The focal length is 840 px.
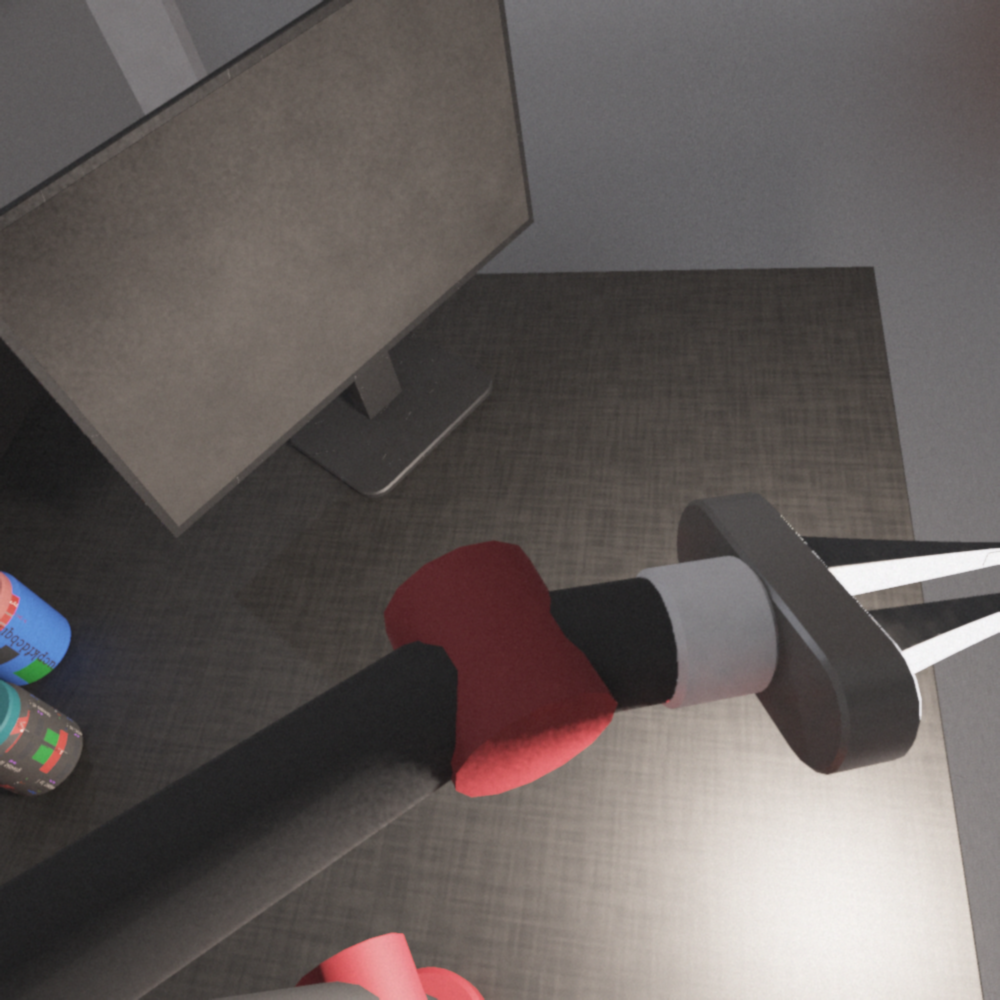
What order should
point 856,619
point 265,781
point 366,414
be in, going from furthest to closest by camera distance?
point 366,414 > point 856,619 > point 265,781

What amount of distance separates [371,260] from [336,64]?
0.194 m

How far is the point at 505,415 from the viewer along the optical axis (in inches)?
39.29

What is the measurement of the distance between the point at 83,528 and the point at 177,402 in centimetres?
32.3

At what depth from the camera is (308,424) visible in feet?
3.356

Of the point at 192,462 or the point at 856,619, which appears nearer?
the point at 856,619

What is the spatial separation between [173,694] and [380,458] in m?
0.336

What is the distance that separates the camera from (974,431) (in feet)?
5.415

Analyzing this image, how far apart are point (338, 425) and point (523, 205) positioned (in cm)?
35.1

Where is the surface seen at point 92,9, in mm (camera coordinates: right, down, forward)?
(-1249, -1504, 2566)

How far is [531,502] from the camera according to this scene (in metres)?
0.921

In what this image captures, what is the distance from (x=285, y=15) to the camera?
3.129 metres

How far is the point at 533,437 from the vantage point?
3.191 ft

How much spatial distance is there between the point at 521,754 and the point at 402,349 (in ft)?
2.662

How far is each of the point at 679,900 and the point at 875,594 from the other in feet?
1.117

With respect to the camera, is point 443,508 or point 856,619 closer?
point 856,619

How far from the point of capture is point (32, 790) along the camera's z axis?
2.604 feet

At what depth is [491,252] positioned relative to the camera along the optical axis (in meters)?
1.019

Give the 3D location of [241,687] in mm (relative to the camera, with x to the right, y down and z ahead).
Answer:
(-261, 189, 844)

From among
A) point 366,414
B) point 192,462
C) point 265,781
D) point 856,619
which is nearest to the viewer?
point 265,781

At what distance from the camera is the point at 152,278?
27.22 inches

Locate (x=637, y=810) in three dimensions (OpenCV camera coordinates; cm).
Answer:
(11.9, 26.8, 72.1)
